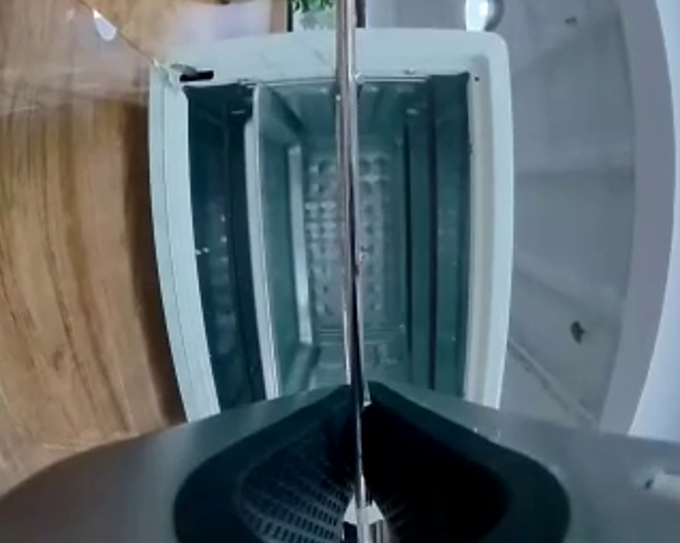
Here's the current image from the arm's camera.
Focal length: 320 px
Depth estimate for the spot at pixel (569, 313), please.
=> 2977 millimeters or so.
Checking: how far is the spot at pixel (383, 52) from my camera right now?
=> I'd estimate 188 millimeters.
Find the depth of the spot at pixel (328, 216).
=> Approximately 458 millimeters.
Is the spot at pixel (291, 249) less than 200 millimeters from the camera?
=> Nope.
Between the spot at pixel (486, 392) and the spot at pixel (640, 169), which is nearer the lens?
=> Pretty sure it's the spot at pixel (486, 392).
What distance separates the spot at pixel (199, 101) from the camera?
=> I'd say 219 millimeters.
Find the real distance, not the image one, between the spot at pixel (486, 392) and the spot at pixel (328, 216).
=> It comes to 309 millimeters.
